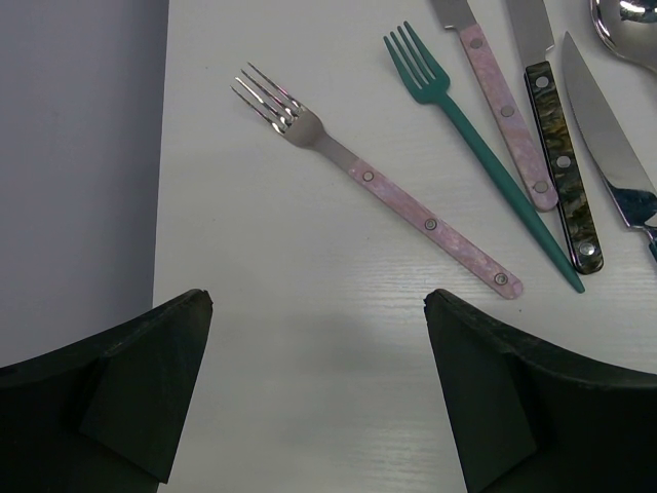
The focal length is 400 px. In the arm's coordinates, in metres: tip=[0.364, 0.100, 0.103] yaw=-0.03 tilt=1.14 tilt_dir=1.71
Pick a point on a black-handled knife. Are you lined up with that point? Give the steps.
Black-handled knife: pixel (530, 21)
Where the gripper would land, going straight down: (373, 312)
Gap right in the image ≈ 0.098 m
Gap up in the image ≈ 0.158 m
Image right, in the arm's axes = (cos(yaw), sin(yaw)) = (cos(-0.03), sin(-0.03)) = (1.000, -0.030)
Image up, in the arm's axes = (-sin(yaw), cos(yaw)) = (0.030, 1.000)
Move = gap right * image right + gap up * image up = 0.098 * (1.000, -0.030) + 0.158 * (0.030, 1.000) = (0.103, 0.155) m
Target = tip + move = (0.364, 0.100) + (0.103, 0.155) = (0.467, 0.255) m
Length of the move = sqrt(0.103^2 + 0.155^2) = 0.186 m
Lined up (within 0.02 m)? 0.186 >= 0.02, so no
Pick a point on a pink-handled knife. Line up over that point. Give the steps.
Pink-handled knife: pixel (455, 14)
Where the gripper would land, going straight down: (373, 312)
Gap right in the image ≈ 0.059 m
Gap up in the image ≈ 0.173 m
Image right, in the arm's axes = (cos(yaw), sin(yaw)) = (cos(-0.03), sin(-0.03)) = (1.000, -0.030)
Image up, in the arm's axes = (-sin(yaw), cos(yaw)) = (0.030, 1.000)
Move = gap right * image right + gap up * image up = 0.059 * (1.000, -0.030) + 0.173 * (0.030, 1.000) = (0.064, 0.171) m
Target = tip + move = (0.364, 0.100) + (0.064, 0.171) = (0.428, 0.271) m
Length of the move = sqrt(0.064^2 + 0.171^2) = 0.183 m
Lined up before the move (within 0.02 m)? 0.183 >= 0.02, so no
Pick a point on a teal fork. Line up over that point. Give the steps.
Teal fork: pixel (425, 79)
Where the gripper would land, going straight down: (373, 312)
Gap right in the image ≈ 0.039 m
Gap up in the image ≈ 0.135 m
Image right, in the arm's axes = (cos(yaw), sin(yaw)) = (cos(-0.03), sin(-0.03)) = (1.000, -0.030)
Image up, in the arm's axes = (-sin(yaw), cos(yaw)) = (0.030, 1.000)
Move = gap right * image right + gap up * image up = 0.039 * (1.000, -0.030) + 0.135 * (0.030, 1.000) = (0.043, 0.134) m
Target = tip + move = (0.364, 0.100) + (0.043, 0.134) = (0.407, 0.234) m
Length of the move = sqrt(0.043^2 + 0.134^2) = 0.141 m
Lined up before the move (within 0.02 m)? 0.141 >= 0.02, so no
